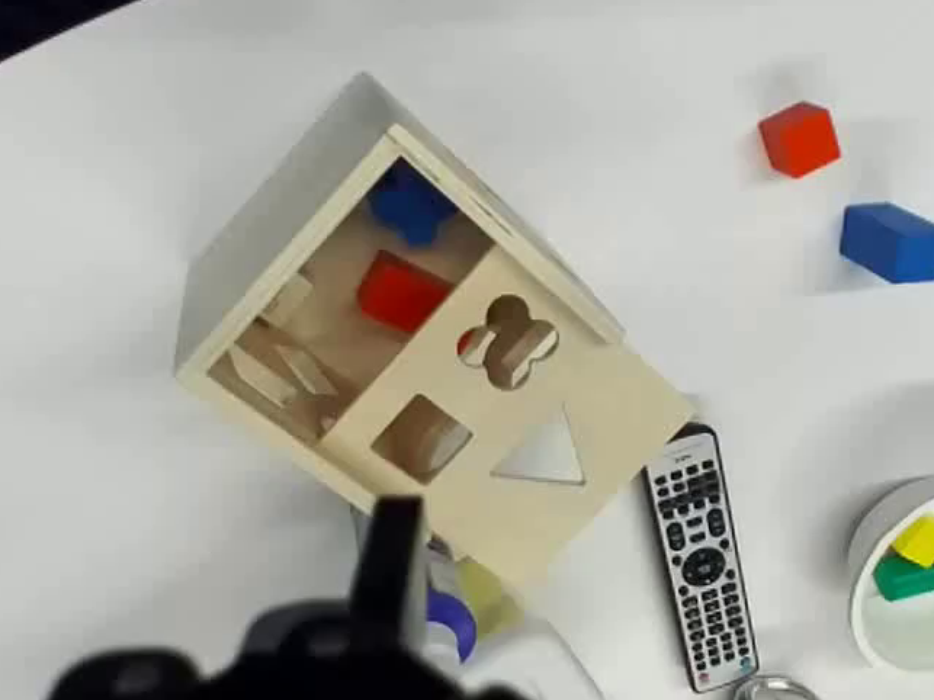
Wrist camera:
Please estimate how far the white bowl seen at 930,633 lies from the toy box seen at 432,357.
18.4 inches

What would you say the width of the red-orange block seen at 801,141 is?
1.5 inches

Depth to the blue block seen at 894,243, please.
22.8 inches

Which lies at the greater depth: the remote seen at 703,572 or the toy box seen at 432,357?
the remote

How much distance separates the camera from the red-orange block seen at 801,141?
22.4 inches

